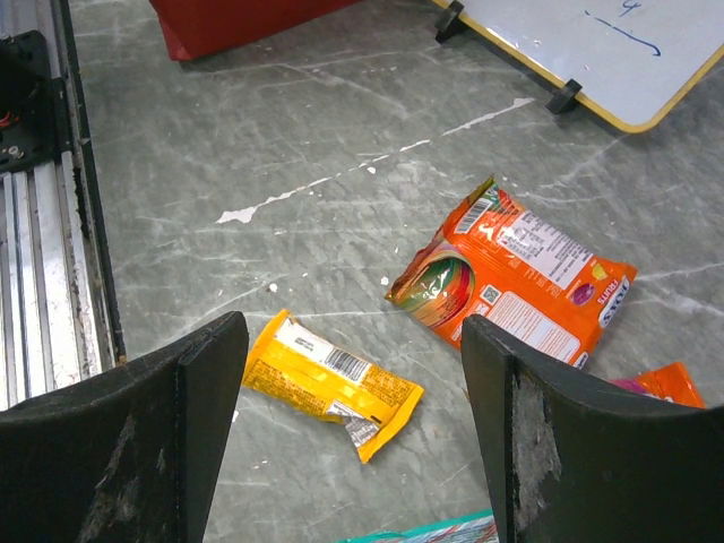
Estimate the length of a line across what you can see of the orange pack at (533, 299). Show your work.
Actual size: about 14.2 cm
Endpoints: (434, 236), (598, 341)
Size in the image = sqrt((598 - 434)^2 + (341 - 236)^2) = 195 px
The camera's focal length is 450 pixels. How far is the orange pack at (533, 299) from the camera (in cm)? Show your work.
Distance = focal length * actual size / size in the image = 450 * 14.2 / 195 = 32.8 cm
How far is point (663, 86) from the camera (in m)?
0.369
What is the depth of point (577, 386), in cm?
8.5
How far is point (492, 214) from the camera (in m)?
0.349
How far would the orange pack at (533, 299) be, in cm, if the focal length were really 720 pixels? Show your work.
Distance = focal length * actual size / size in the image = 720 * 14.2 / 195 = 52.4 cm
